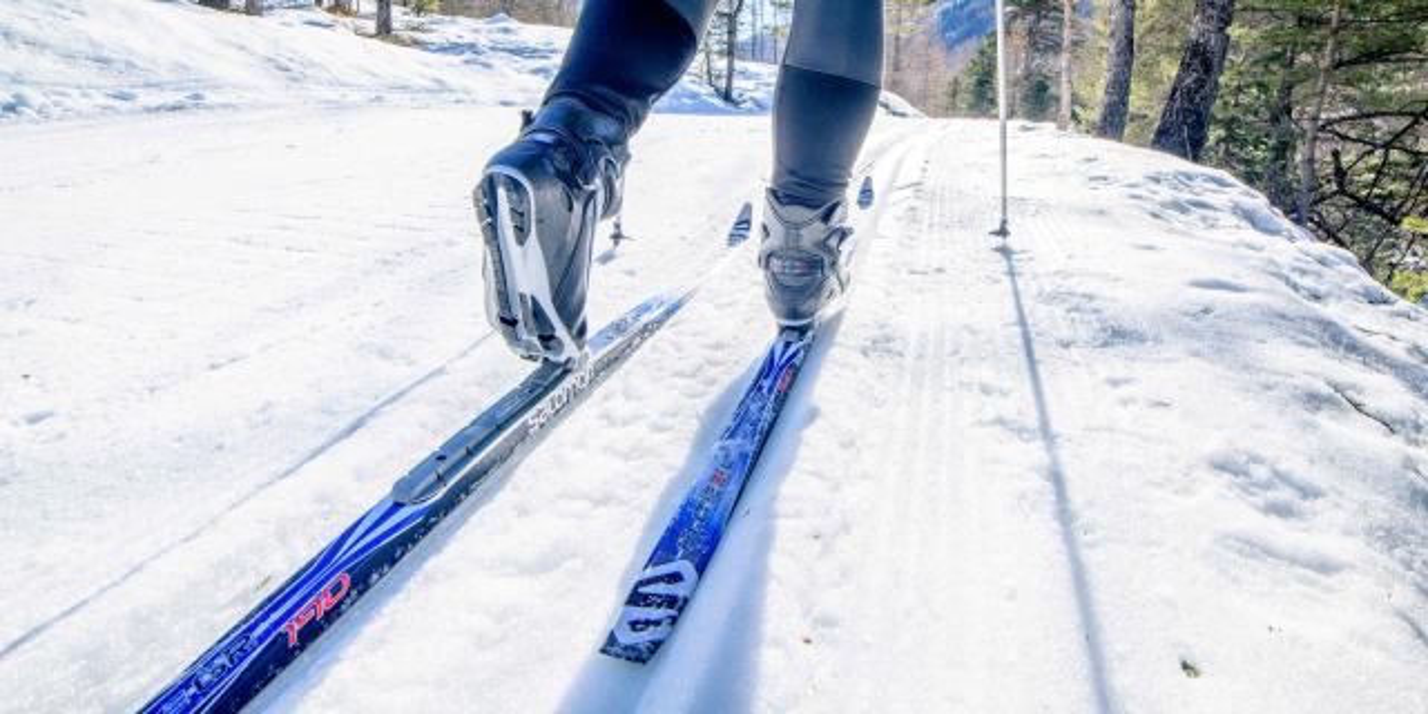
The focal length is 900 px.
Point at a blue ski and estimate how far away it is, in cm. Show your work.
Location: (708, 503)
Edges: (623, 659), (869, 177)
Span in pixels = √((869 − 623)² + (659 − 177)²) = 541 px
True span ≈ 52.3 cm
Distance from the camera = focal length × true span ÷ span in pixels = 900 × 52.3 ÷ 541 = 87.0 cm
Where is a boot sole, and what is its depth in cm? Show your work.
Location: (520, 271)
Edges: (494, 166), (545, 360)
Span in pixels = √((545 − 494)² + (360 − 166)²) = 201 px
True span ≈ 21.5 cm
Distance from the camera = focal length × true span ÷ span in pixels = 900 × 21.5 ÷ 201 = 96.3 cm
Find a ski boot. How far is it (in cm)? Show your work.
Location: (547, 226)
Edges: (525, 358), (570, 99)
Span in pixels = √((570 − 525)² + (358 − 99)²) = 263 px
True span ≈ 29.1 cm
Distance from the camera = focal length × true span ÷ span in pixels = 900 × 29.1 ÷ 263 = 99.6 cm
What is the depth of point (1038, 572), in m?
0.798
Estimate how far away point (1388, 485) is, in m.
0.903
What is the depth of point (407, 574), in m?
0.823
